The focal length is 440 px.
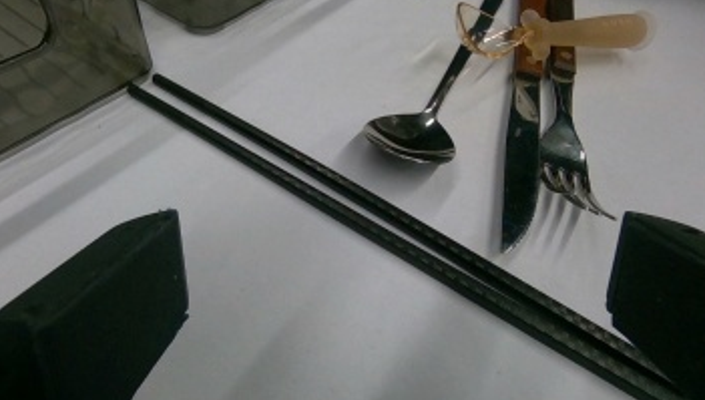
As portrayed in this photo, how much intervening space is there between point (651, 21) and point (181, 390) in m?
0.338

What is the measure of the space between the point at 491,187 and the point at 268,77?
109mm

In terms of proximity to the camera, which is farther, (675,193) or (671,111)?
(671,111)

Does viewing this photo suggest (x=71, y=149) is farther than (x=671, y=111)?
No

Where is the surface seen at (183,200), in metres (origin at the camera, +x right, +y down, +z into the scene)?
(-0.060, 0.000, 0.155)

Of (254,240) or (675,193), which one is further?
(675,193)

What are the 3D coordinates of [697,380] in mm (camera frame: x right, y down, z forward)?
(56, 29, 69)

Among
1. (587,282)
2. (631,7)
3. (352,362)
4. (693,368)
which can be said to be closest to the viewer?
(693,368)

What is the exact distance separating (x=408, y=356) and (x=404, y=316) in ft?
0.041

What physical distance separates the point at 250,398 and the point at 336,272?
0.046 meters

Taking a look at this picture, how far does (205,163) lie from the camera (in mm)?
165

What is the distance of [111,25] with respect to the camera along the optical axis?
15.8 centimetres

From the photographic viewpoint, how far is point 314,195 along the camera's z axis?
0.525ft

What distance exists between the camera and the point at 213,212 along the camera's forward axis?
15.3 cm

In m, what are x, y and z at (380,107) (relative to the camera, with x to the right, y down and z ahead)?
(0.013, -0.042, 0.196)

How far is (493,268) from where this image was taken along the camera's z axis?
151mm

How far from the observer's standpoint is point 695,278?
0.069m

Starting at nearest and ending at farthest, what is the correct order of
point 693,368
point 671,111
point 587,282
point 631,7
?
point 693,368 → point 587,282 → point 671,111 → point 631,7

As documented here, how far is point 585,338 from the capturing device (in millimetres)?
141

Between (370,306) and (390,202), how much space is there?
4.3 cm

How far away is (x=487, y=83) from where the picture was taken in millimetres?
216

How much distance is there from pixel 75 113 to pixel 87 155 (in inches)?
0.78

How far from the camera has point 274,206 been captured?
0.158 m
